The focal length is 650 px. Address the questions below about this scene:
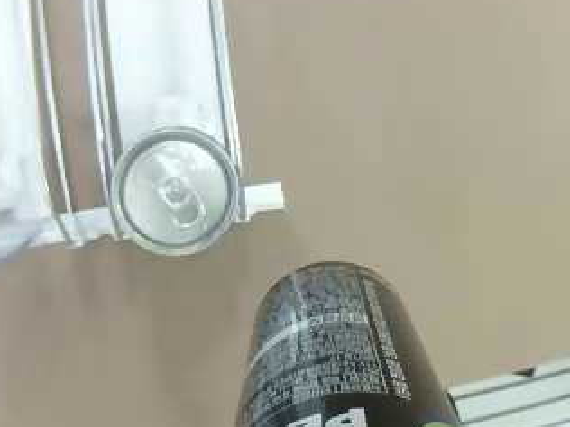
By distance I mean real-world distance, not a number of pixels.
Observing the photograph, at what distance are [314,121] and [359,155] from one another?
39 millimetres

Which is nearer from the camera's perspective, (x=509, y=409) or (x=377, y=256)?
(x=377, y=256)

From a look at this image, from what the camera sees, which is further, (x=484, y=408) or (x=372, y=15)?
(x=484, y=408)

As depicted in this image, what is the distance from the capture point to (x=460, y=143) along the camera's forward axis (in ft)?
1.476

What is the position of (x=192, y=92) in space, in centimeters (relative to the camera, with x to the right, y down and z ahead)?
(-6.0, -7.8, 41.1)

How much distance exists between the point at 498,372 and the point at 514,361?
0.052ft

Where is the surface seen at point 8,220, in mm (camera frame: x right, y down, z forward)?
(-179, 1, 396)

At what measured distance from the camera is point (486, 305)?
1.528 ft

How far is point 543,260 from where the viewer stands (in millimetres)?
470

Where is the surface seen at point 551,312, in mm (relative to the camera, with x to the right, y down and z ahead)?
(208, 75, 476)

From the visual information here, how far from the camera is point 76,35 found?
1.316 feet

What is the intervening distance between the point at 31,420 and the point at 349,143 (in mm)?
294

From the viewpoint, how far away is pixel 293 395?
0.430 feet

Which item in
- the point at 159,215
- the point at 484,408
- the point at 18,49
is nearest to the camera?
the point at 159,215

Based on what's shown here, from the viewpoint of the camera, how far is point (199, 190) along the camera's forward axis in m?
0.280

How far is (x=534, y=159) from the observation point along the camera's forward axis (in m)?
0.460

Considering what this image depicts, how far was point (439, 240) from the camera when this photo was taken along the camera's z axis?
1.492 ft

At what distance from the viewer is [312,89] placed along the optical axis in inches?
16.94

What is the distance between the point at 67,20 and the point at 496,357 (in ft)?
1.287

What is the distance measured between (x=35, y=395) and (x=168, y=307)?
115 millimetres

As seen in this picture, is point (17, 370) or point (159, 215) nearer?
point (159, 215)

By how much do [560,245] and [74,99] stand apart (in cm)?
36.6

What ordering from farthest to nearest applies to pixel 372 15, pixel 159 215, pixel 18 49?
pixel 372 15
pixel 18 49
pixel 159 215
